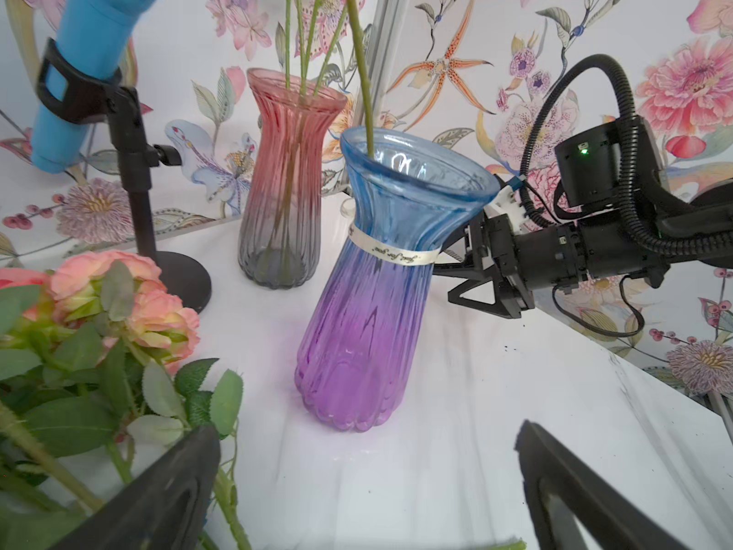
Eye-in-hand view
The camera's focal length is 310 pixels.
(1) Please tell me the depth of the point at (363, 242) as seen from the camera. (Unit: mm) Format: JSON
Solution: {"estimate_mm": 197}
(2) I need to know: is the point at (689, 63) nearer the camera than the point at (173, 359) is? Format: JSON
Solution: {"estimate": false}
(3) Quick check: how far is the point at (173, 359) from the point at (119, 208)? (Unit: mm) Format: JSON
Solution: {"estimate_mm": 243}
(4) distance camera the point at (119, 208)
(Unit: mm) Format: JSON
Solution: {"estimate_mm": 386}
